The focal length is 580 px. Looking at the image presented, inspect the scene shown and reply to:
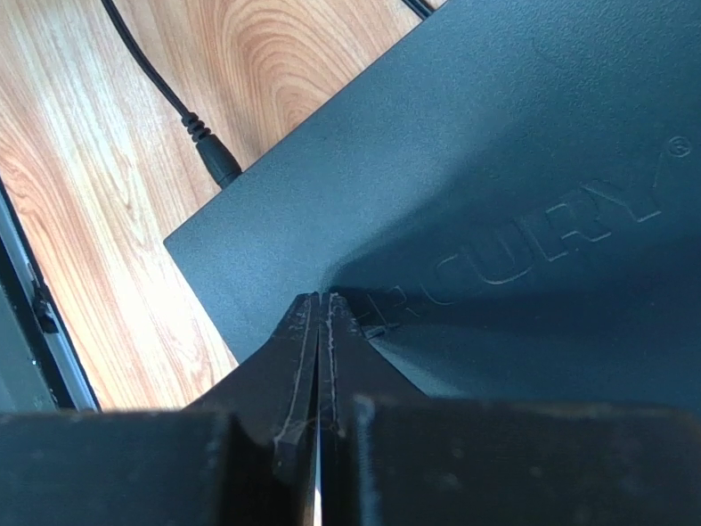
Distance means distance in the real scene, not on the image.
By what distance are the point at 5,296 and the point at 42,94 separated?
0.401 feet

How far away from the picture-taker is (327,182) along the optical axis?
0.139 m

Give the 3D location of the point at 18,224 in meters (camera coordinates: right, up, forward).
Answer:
(-0.161, 0.019, 0.268)

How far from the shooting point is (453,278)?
13.2 cm

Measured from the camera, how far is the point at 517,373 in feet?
0.436

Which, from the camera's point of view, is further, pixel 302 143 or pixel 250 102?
pixel 250 102

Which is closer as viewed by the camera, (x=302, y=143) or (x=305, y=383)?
(x=305, y=383)

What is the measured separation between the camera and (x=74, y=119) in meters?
0.216

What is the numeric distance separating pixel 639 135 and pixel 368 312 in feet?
0.241

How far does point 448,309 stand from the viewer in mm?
136

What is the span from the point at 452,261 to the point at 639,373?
0.043 metres

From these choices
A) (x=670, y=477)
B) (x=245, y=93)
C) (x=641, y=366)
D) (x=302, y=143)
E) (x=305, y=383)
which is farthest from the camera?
(x=245, y=93)

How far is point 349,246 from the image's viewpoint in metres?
0.143

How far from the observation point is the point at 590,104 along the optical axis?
4.11 inches

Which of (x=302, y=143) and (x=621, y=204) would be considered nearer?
(x=621, y=204)

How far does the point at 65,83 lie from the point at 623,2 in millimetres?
194

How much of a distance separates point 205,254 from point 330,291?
4.3 centimetres

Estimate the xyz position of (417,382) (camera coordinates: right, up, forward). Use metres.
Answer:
(0.017, -0.030, 0.148)

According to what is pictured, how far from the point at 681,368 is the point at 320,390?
0.074 m

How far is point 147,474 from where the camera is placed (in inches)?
1.23

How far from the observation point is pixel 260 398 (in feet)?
0.269

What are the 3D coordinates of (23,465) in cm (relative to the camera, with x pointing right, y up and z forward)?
(-1.8, -1.1, 3.1)

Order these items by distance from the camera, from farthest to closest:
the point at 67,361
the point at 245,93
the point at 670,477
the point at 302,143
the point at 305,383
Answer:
the point at 67,361 → the point at 245,93 → the point at 302,143 → the point at 305,383 → the point at 670,477
